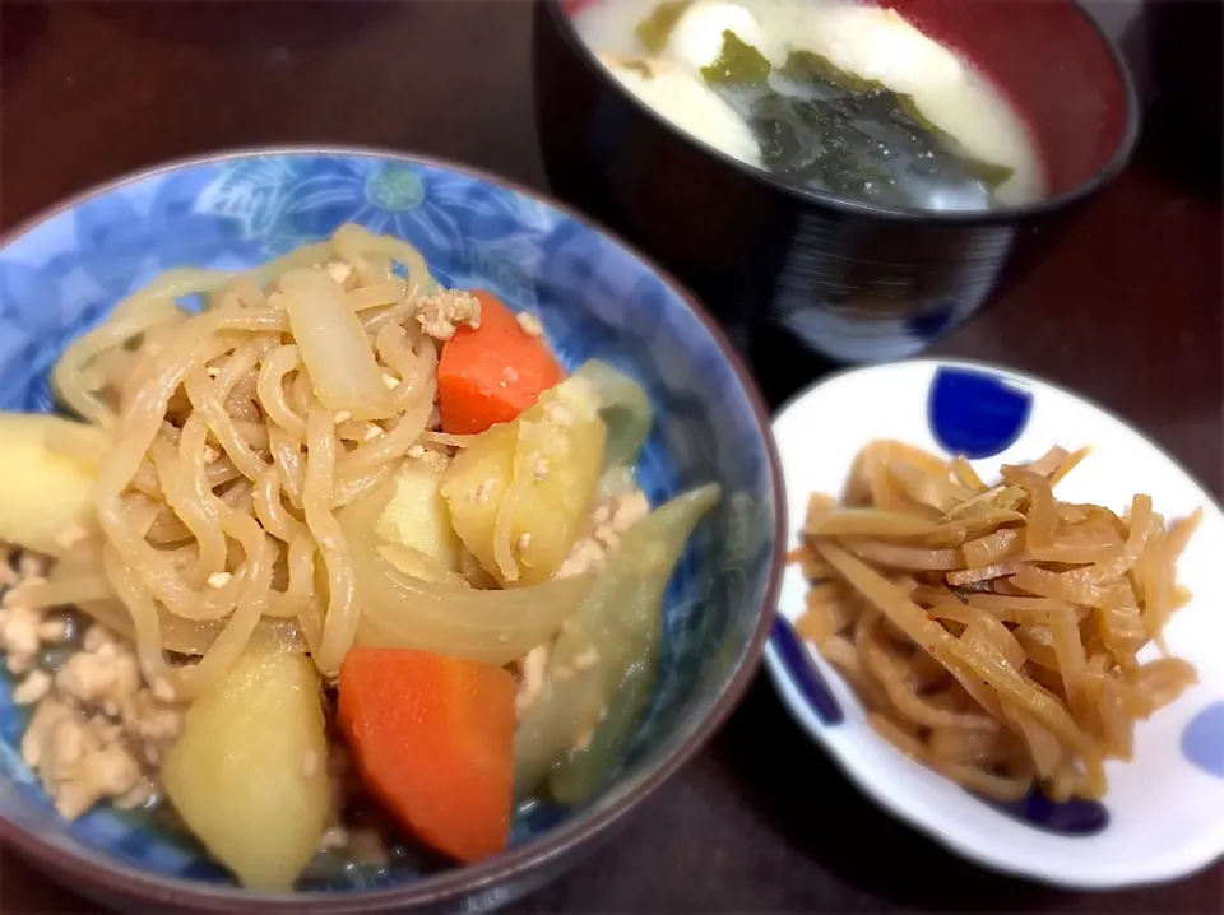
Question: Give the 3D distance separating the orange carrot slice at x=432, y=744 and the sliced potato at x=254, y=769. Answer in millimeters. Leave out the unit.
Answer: 30

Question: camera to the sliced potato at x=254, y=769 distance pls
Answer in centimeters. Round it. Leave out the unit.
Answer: 25

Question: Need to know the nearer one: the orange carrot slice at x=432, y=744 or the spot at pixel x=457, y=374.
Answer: orange carrot slice at x=432, y=744

